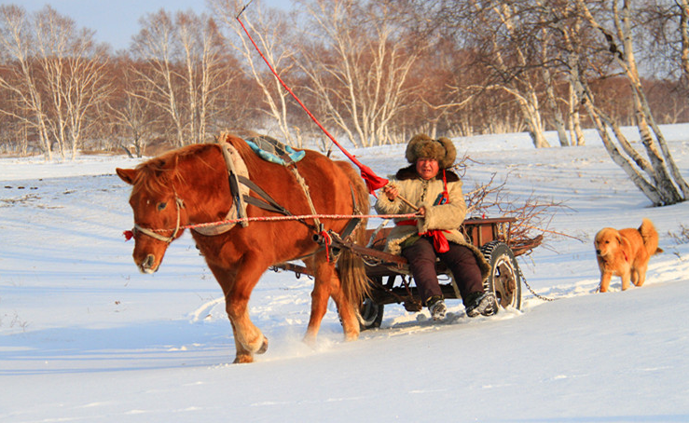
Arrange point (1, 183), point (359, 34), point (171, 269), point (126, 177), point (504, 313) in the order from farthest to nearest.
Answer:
point (359, 34) → point (1, 183) → point (171, 269) → point (504, 313) → point (126, 177)

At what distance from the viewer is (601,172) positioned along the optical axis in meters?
41.4

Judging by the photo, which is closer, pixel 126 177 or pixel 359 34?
pixel 126 177

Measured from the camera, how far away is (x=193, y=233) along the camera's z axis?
907 cm

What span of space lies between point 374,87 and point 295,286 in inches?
2374

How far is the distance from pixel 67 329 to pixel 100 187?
28777 mm

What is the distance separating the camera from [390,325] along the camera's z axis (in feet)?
42.5

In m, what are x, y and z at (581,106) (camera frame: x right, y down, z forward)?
(5.43, -2.41, 29.25)

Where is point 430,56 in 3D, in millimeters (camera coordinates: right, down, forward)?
(4060, -7348, 60439)

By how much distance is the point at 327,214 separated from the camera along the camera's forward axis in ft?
34.5

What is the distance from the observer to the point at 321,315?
10.8 m

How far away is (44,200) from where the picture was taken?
3845cm

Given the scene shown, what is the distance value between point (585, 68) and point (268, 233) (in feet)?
67.1

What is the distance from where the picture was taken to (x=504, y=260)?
11675 mm

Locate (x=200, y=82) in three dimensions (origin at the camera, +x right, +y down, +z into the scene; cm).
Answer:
(-846, -761, 7533)

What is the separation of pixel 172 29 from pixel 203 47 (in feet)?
7.22

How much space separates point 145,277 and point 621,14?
1159 centimetres

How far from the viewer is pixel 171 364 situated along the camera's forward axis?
9.77 meters

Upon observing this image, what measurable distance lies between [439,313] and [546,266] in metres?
10.9

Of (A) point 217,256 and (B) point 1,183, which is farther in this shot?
(B) point 1,183

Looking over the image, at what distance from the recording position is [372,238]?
12.6m

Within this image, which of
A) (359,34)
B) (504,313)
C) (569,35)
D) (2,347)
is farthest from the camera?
(359,34)

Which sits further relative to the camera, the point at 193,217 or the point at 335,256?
the point at 335,256
